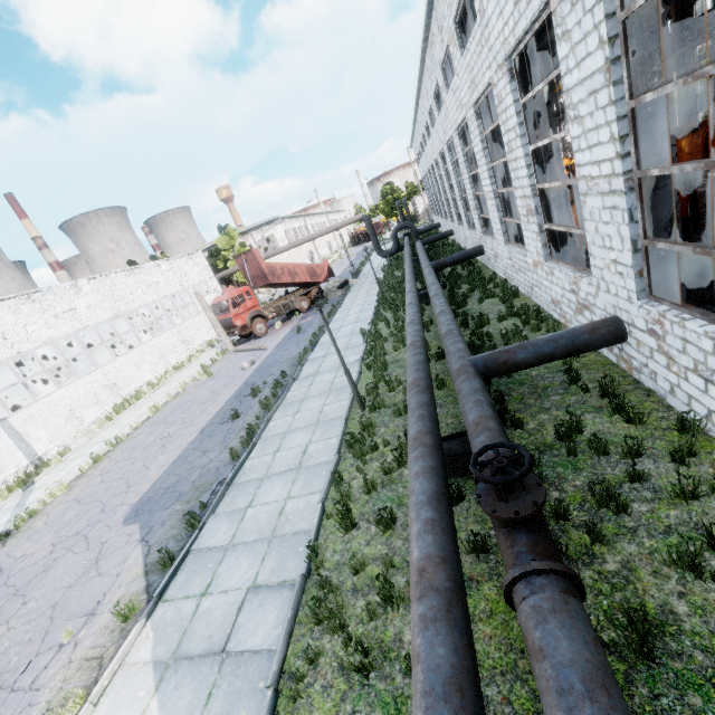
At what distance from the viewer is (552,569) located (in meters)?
3.31

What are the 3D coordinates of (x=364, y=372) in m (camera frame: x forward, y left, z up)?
(12.79, -0.26, -0.54)

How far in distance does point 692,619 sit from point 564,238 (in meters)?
9.74

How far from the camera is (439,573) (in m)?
3.73

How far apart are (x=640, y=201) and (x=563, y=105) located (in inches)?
2048

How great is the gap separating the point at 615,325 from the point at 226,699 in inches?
346

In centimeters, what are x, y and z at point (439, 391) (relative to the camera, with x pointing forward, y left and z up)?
(964, -221, -92)

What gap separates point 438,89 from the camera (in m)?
19.1

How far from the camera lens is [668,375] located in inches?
239

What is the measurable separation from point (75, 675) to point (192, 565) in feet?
6.96

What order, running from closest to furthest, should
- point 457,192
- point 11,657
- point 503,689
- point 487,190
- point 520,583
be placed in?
point 520,583, point 503,689, point 11,657, point 487,190, point 457,192

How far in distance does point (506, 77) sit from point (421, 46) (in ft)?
38.1

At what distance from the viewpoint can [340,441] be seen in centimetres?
899

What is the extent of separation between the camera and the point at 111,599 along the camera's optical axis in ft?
23.5

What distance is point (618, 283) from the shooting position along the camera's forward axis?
6734 millimetres

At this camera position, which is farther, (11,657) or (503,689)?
(11,657)

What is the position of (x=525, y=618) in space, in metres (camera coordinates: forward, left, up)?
(3.17, -1.49, -2.31)

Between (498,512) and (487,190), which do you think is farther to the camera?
(487,190)

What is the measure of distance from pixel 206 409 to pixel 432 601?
14.4 metres

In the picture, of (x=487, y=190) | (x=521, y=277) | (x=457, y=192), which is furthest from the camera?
(x=457, y=192)

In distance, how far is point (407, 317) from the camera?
41.1 feet

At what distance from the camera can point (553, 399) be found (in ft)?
24.9

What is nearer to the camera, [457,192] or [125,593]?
[125,593]
